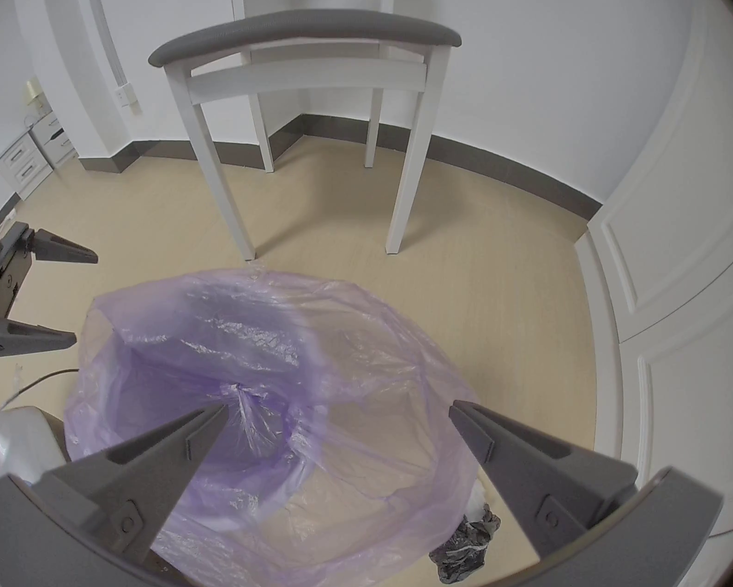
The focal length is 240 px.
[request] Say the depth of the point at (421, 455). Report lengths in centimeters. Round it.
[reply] 35cm
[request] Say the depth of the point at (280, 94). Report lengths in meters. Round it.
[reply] 0.60m
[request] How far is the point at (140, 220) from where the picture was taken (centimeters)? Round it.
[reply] 55cm
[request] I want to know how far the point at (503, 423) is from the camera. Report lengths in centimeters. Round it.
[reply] 7cm
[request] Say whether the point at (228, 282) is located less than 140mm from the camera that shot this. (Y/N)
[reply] N
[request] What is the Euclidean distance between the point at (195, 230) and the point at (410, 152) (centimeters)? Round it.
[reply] 57cm
